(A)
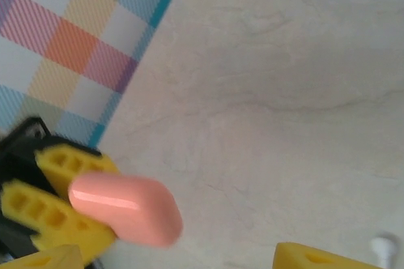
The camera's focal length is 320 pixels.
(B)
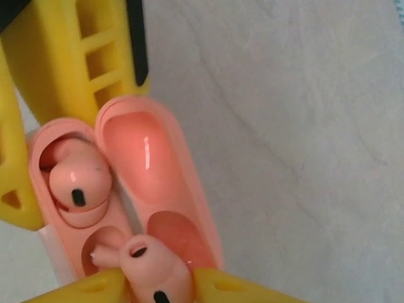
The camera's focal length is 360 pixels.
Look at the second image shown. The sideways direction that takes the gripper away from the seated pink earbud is right.
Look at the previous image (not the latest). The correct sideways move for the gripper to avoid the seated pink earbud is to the right.
